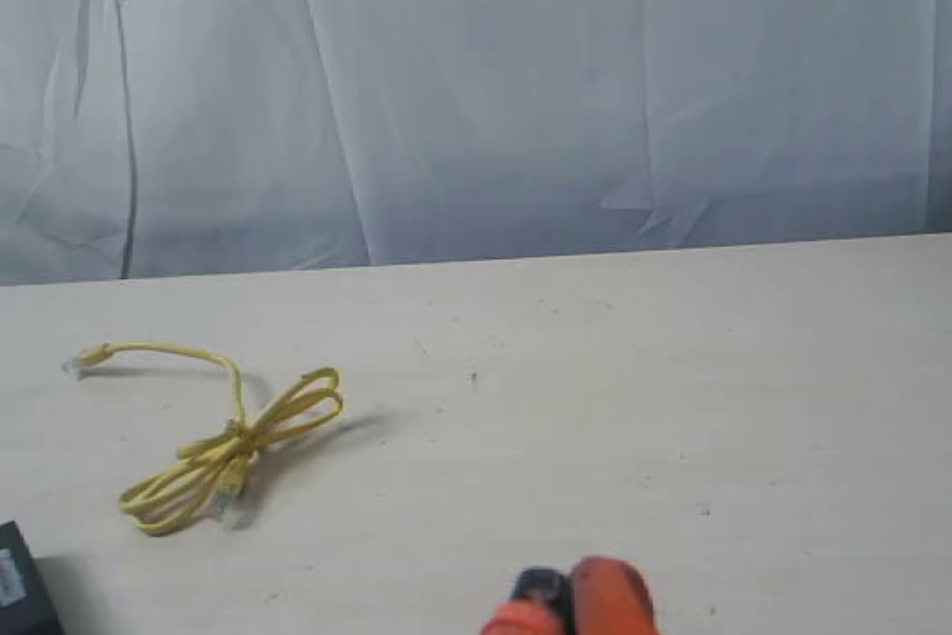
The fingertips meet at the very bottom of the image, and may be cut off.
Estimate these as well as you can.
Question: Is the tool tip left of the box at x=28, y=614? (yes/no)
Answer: no

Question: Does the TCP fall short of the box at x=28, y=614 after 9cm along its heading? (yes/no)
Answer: yes

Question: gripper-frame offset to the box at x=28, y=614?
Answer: left by 21.5cm, down by 13.5cm, forward by 20.6cm

